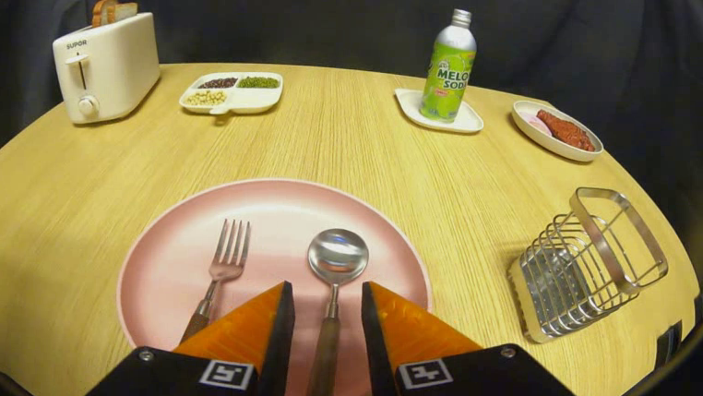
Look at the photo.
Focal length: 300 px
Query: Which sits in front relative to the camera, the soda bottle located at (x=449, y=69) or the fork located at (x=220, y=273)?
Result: fork
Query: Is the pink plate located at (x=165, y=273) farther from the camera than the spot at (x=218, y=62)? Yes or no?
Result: no
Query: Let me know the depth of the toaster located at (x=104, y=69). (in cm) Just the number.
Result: 26.8
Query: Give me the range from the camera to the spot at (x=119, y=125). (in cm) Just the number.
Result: 33.3
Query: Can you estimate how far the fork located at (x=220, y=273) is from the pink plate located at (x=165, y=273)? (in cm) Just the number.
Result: 4.1
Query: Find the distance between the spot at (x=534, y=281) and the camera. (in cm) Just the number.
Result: 18.3
